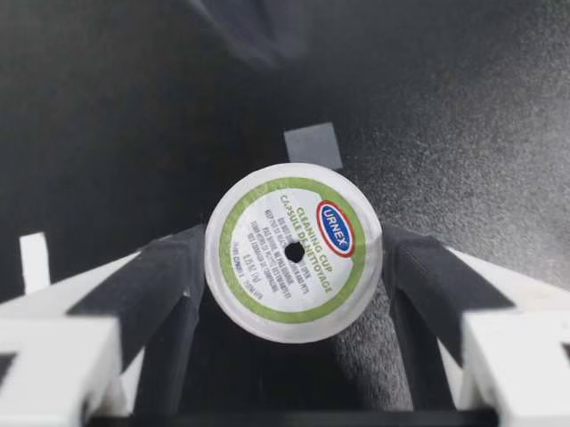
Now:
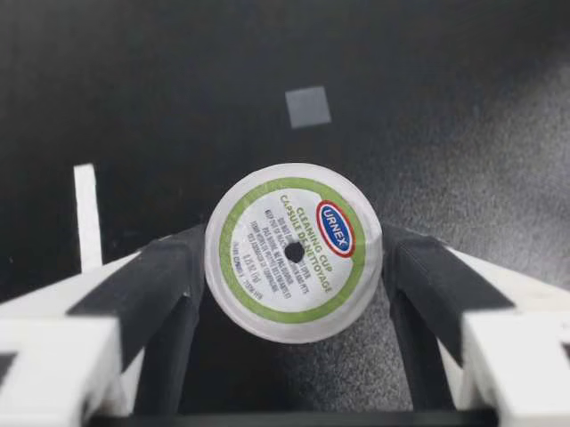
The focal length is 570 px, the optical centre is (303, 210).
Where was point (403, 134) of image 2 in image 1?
[436, 183]
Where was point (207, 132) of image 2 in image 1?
[187, 187]
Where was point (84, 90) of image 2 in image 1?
[29, 135]
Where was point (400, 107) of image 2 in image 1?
[431, 146]
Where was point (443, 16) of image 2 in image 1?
[482, 24]
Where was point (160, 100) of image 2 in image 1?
[126, 147]
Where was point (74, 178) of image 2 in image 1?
[20, 252]
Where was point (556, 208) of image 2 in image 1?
out of view
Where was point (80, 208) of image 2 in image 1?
[29, 291]
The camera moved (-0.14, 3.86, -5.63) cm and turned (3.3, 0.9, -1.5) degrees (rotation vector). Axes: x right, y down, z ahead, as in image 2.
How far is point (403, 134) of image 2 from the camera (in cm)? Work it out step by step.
In image 1: (436, 183)
Lens distortion: small
Corrected for the turn = (436, 183) rotated by (-3.3, -0.9, 1.5) degrees = (427, 219)
Parallax in y = 219 − 134 = 85 px
Pixels from centre = 219 − 210 = 9 px
Depth = (focal length × move down − pixels from centre × move ahead) / parallax = (570 × 3.86 − 9 × (-5.63)) / 85 = (2200.2 − (-50.67)) / 85 = 2250.87 / 85 = 26.5 cm
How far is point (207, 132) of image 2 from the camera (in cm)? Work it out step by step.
In image 1: (187, 187)
Lens distortion: small
Corrected for the turn = (187, 187) rotated by (-3.3, -0.9, 1.5) degrees = (178, 217)
Parallax in y = 217 − 132 = 85 px
Pixels from centre = 217 − 210 = 7 px
Depth = (focal length × move down − pixels from centre × move ahead) / parallax = (570 × 3.86 − 7 × (-5.63)) / 85 = (2200.2 − (-39.41)) / 85 = 2239.61 / 85 = 26.3 cm
